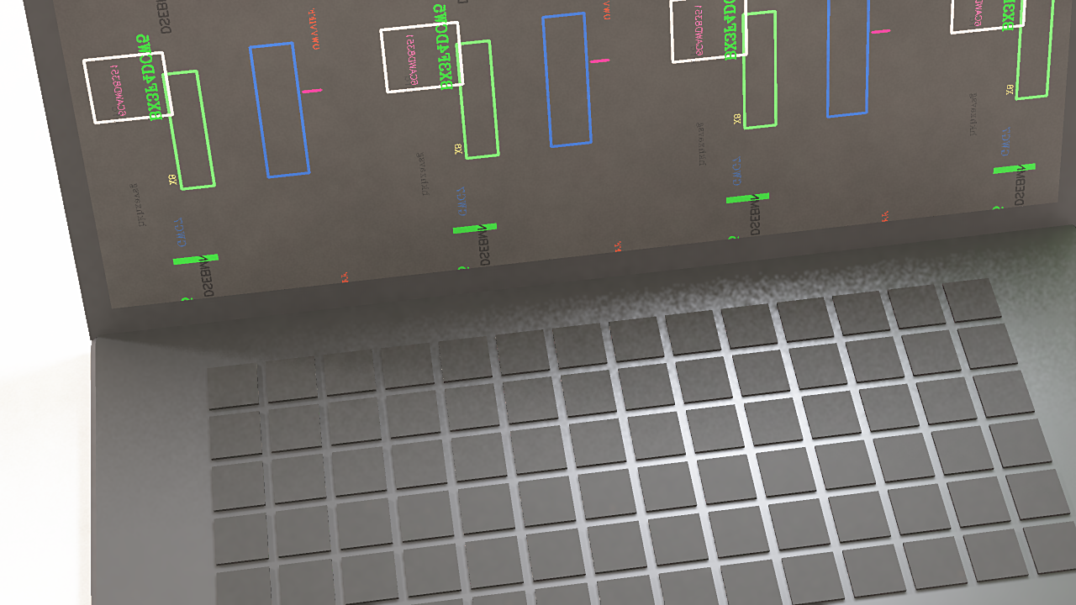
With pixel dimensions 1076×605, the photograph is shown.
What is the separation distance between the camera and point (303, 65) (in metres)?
0.601

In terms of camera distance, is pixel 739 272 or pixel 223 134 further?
pixel 739 272

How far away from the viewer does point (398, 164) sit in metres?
0.620

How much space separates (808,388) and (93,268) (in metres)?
0.236

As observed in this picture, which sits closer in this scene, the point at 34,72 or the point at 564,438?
the point at 564,438

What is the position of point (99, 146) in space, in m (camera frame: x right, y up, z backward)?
(-0.138, 0.049, -0.605)

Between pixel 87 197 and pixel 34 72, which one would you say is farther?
pixel 34 72

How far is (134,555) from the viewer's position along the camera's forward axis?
58.7 centimetres

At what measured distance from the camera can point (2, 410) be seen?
633 mm

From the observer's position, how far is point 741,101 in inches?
24.61

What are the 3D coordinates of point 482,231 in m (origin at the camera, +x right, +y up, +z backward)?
(-0.019, 0.024, -0.635)

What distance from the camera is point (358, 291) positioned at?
0.641 meters

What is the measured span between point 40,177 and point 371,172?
0.474 ft

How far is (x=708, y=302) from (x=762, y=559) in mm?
98

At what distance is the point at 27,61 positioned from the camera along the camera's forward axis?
726 millimetres

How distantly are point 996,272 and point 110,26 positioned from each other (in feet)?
0.993

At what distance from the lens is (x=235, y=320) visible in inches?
25.17

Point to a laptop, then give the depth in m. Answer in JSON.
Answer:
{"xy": [573, 298], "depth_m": 0.644}
